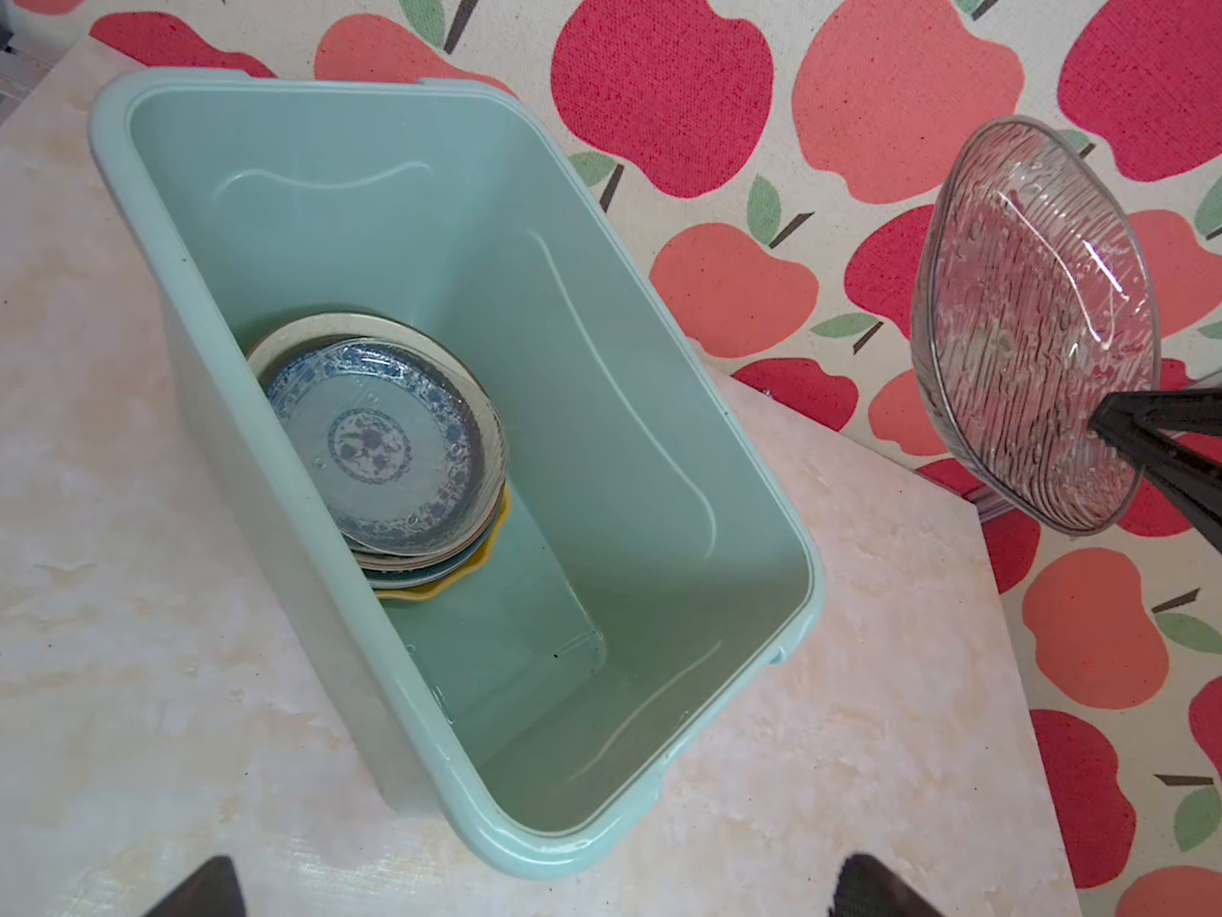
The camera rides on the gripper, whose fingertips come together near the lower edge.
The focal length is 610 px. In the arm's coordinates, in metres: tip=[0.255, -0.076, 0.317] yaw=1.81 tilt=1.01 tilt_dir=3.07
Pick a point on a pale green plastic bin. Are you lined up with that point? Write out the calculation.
Pale green plastic bin: at (521, 696)
Spot straight below the gripper: (294, 881)
Error right in the image ~ 0.136 m
Error up in the image ~ 0.109 m
Image right, in the arm's axes = (cos(yaw), sin(yaw)) = (cos(1.81), sin(1.81)) = (-0.237, 0.972)
Image up, in the arm's axes = (-sin(yaw), cos(yaw)) = (-0.972, -0.237)
Move = error right * image right + error up * image up = 0.136 * (-0.237, 0.972) + 0.109 * (-0.972, -0.237) = (-0.138, 0.106) m
Goal = tip + move = (0.255, -0.076) + (-0.138, 0.106) = (0.117, 0.030) m
Length of the move = sqrt((-0.138)**2 + 0.106**2) = 0.174 m
Lined up (within 0.02 m)? 0.174 >= 0.02, so no
